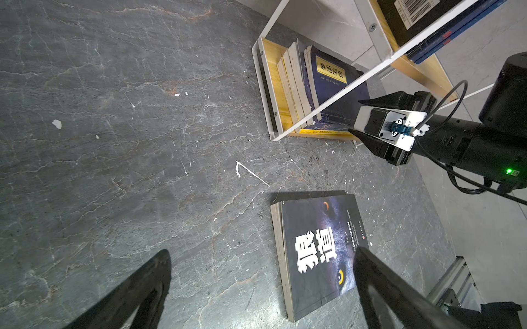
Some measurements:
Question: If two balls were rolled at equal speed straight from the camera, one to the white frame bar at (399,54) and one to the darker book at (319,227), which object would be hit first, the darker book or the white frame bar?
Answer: the white frame bar

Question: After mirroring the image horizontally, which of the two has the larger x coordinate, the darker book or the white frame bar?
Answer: the darker book

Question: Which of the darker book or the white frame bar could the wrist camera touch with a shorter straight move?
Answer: the white frame bar

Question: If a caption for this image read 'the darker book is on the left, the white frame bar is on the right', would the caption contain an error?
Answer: no

